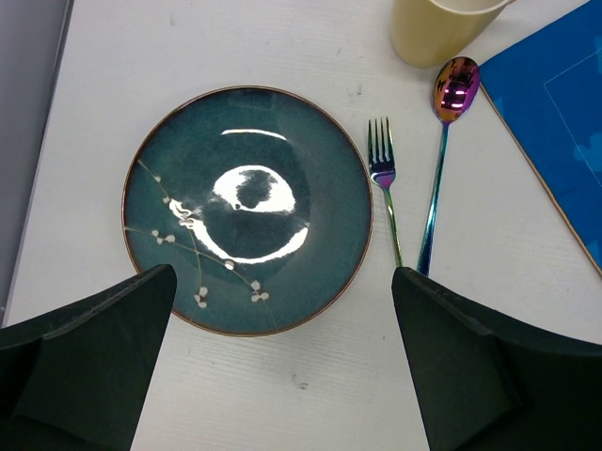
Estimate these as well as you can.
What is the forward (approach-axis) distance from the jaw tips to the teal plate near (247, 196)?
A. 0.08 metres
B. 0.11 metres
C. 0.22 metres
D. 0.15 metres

D

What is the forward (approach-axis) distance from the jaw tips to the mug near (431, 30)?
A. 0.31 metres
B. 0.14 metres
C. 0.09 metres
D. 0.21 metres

D

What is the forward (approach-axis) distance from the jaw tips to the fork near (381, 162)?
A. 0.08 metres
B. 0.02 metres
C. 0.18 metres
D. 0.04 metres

C

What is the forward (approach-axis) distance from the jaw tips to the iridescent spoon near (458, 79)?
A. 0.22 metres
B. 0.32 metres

A

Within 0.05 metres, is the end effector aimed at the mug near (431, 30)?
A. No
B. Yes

A

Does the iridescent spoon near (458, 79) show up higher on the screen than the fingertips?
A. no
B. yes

B

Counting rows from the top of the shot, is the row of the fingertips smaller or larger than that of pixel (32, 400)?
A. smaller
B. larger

A

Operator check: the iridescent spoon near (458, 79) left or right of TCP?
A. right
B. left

A

